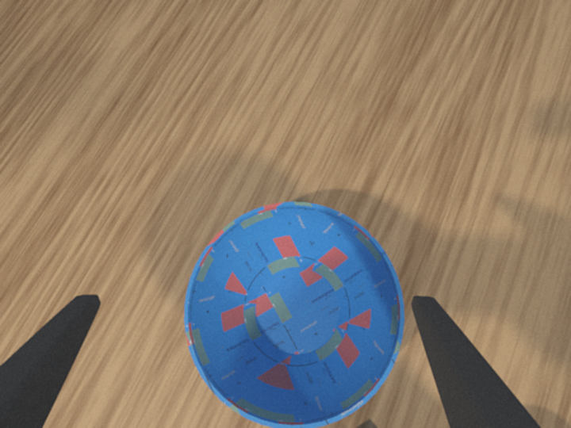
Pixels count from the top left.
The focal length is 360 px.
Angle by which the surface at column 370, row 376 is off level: 73°
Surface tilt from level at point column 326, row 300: 0°
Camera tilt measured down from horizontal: 73°
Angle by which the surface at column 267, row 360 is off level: 54°
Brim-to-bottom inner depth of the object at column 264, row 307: 82mm
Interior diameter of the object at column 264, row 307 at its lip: 169mm
